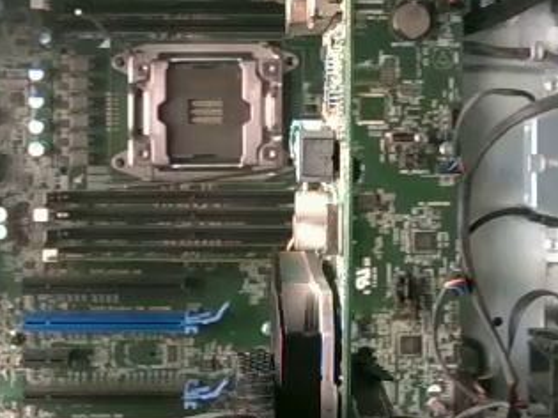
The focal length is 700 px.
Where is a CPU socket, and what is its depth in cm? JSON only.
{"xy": [206, 101], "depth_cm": 38.6}
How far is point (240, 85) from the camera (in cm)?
38.5
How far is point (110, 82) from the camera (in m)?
0.387
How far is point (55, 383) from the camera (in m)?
0.388
